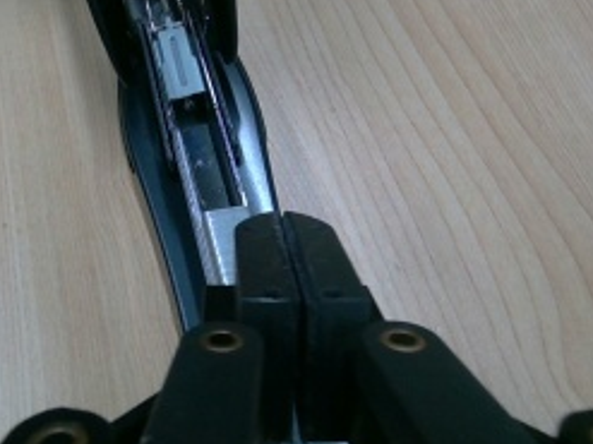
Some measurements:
**Can you see whether point (337, 171) or point (198, 49) is farther from the camera?**
point (337, 171)

**530 mm: is point (303, 42) farther than that from the camera?**
nope

**How far is point (274, 147) from where the picture was taken?**
205 mm

**Could you work out the distance between point (99, 133) and point (337, 171)?**
97 mm

**Tell me the distance from the camera to point (577, 18).**
239 mm

**Give the 3D distance separating point (577, 18) and point (198, 49).**
169 mm

**Give the depth of point (99, 133) relative to the camera.**
205 mm

